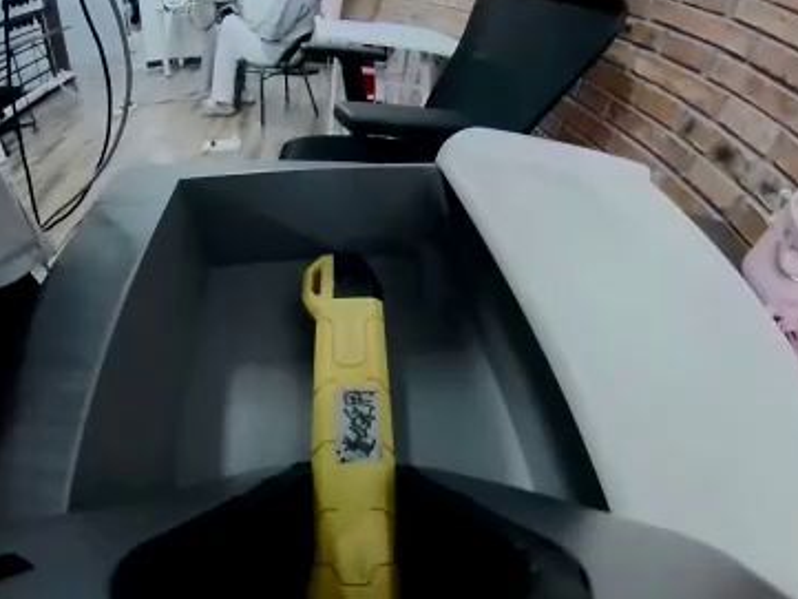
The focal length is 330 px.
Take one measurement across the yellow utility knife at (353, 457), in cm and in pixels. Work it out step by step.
Physical size ≈ 2.8 cm
Endpoints: (311, 459), (395, 456)
Size in pixels = √((395 - 311)² + (459 - 456)²) = 84 px
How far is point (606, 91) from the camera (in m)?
0.560
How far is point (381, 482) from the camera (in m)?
0.100
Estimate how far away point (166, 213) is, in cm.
12.5
